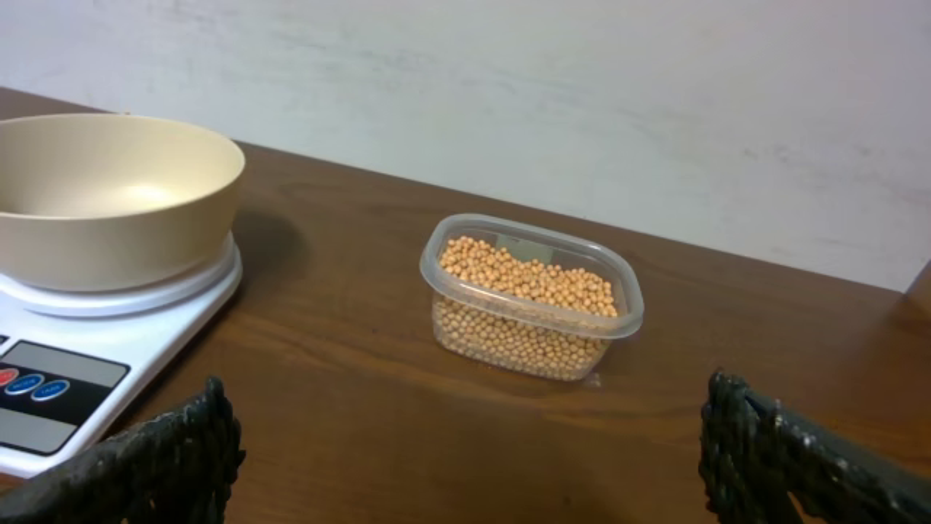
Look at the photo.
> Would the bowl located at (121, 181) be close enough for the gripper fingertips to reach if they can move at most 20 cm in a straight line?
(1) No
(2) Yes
(1) No
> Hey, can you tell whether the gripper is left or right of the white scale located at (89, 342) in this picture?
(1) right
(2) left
(1) right
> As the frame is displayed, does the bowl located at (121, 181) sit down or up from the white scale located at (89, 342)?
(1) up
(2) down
(1) up
